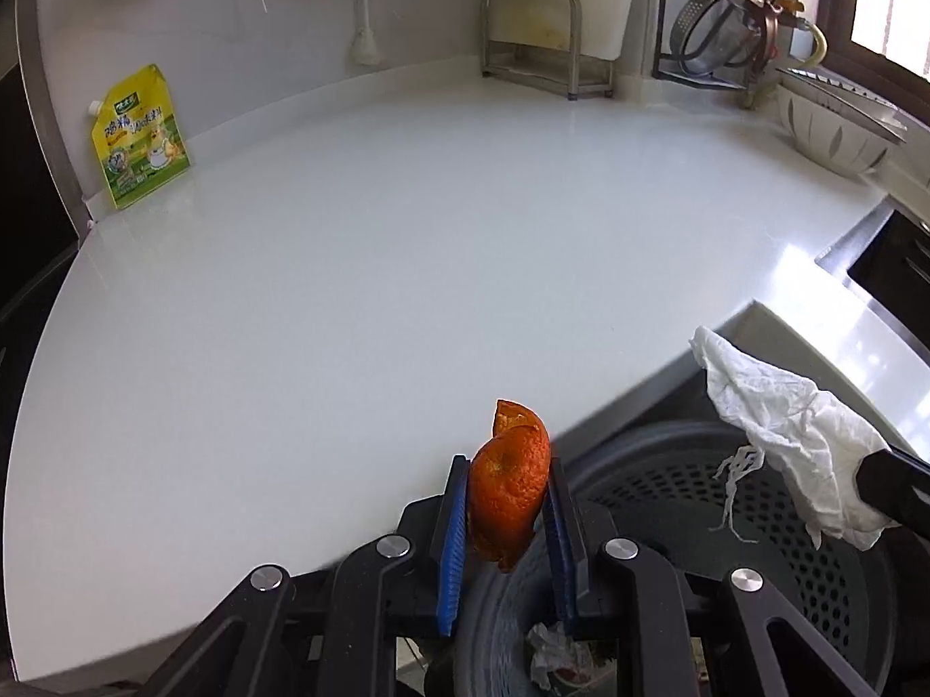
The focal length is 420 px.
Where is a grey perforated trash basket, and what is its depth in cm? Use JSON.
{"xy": [812, 562], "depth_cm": 21.6}
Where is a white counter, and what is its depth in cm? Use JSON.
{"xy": [371, 264], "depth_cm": 22.1}
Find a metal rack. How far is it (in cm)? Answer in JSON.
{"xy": [575, 45], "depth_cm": 39.9}
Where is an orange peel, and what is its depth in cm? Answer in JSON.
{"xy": [510, 491], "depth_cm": 10.3}
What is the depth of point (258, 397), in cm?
16.2
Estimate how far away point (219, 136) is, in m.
0.408
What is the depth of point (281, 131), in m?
0.437
